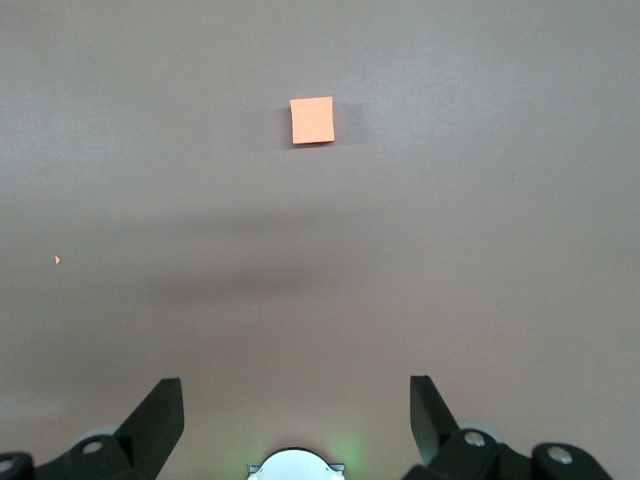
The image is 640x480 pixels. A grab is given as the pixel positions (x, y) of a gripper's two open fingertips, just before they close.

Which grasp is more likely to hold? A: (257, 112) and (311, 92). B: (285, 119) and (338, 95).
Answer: B

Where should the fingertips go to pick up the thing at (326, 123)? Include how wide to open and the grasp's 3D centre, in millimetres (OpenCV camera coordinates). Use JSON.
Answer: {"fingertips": [[288, 122], [339, 121]], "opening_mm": 78, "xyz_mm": [-13, -180, 582]}

